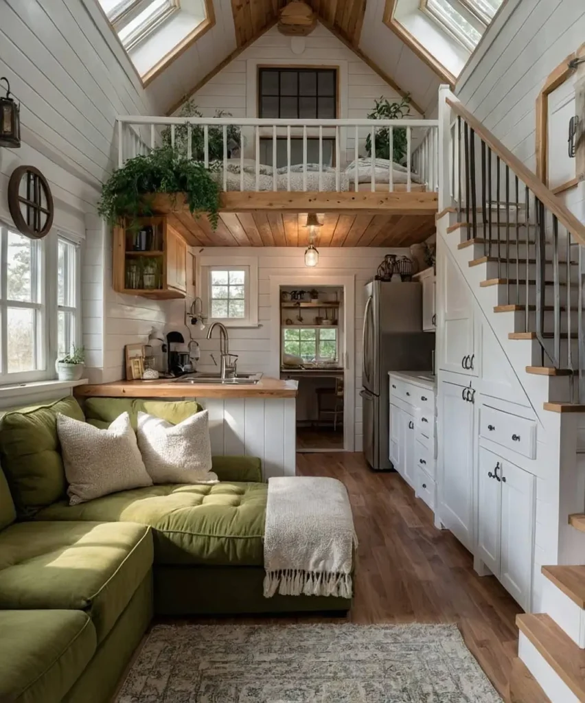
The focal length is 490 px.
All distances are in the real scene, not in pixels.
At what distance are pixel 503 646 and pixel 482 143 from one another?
2513 mm

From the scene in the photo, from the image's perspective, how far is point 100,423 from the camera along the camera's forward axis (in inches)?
114

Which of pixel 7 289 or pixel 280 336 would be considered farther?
pixel 280 336

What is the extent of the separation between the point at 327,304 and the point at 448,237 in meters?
4.04

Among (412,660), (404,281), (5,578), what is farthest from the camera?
(404,281)

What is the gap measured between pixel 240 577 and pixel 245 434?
3.46 ft

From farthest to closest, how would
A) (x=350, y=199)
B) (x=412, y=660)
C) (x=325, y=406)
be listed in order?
(x=325, y=406) > (x=350, y=199) > (x=412, y=660)

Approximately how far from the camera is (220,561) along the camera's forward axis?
211cm

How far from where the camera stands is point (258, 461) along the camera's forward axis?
292cm

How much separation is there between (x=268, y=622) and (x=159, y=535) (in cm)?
62

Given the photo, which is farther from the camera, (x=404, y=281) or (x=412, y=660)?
(x=404, y=281)

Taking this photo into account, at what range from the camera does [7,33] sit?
230 cm

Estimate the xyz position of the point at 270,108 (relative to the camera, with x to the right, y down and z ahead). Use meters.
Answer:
(-0.25, -2.68, 5.36)

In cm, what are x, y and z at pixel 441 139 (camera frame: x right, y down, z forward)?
(102, -145, 334)

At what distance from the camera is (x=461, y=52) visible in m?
4.34

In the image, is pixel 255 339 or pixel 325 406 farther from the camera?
pixel 325 406

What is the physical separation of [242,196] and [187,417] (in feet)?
5.66

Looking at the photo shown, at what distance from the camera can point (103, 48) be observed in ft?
11.1

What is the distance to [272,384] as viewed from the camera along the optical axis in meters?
3.17

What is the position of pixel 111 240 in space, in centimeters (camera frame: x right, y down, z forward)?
(-128, -78, 345)

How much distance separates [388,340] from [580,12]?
271 centimetres

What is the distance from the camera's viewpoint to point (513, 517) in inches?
87.6

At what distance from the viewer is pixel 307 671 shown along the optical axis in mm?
1837
